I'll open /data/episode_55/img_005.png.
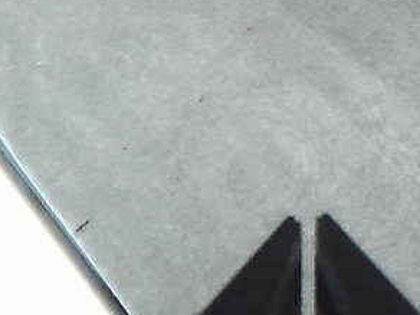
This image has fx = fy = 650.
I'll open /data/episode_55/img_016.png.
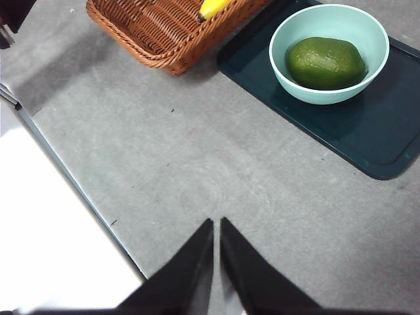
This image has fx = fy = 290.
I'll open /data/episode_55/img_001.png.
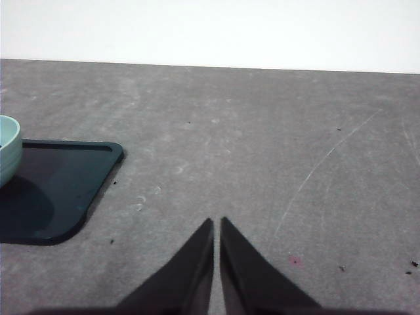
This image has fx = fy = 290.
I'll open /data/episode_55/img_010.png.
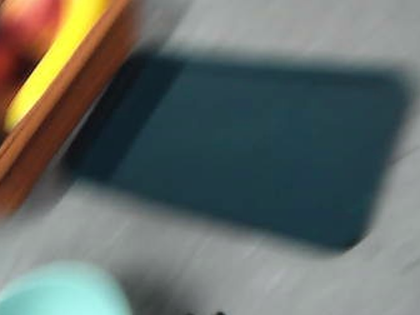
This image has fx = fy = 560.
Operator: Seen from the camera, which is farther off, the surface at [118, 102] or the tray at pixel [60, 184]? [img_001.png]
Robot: That's the surface at [118, 102].
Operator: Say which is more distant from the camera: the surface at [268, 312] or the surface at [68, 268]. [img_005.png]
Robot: The more distant is the surface at [68, 268].
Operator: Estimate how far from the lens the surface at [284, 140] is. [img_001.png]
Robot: Its depth is about 41cm.
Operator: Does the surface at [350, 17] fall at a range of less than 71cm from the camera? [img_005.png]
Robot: Yes.
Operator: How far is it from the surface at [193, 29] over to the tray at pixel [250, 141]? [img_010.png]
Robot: approx 16cm
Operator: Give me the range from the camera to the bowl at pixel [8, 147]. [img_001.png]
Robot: I'd say 28cm.
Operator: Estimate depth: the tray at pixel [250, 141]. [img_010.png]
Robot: Close to 43cm.
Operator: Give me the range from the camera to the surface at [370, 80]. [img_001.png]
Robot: 60cm.
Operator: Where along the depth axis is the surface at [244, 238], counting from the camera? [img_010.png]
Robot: Roughly 39cm.
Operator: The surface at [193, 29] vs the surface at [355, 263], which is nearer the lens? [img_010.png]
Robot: Pretty sure it's the surface at [355, 263].
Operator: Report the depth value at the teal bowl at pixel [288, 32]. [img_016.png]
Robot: About 34cm from the camera.
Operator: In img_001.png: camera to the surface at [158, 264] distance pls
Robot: I'd say 24cm.
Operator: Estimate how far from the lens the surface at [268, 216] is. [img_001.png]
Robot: I'd say 29cm.
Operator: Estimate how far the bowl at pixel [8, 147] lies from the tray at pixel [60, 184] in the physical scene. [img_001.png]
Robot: Just about 6cm.
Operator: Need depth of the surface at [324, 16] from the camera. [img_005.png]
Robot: 35cm, roughly.
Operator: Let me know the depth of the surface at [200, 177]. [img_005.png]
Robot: Maybe 35cm.
